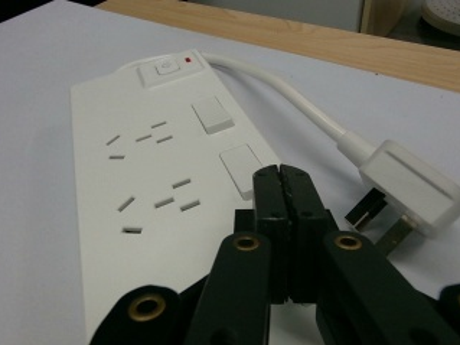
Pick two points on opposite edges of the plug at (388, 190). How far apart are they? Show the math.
Real span ≈ 5.1 cm
Edges: (338, 147), (436, 232)
Apparent span = sqrt((436 - 338)^2 + (232 - 147)^2) = 130 px
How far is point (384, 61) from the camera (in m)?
0.262
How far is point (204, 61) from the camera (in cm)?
19.6
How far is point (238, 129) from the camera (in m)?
0.149
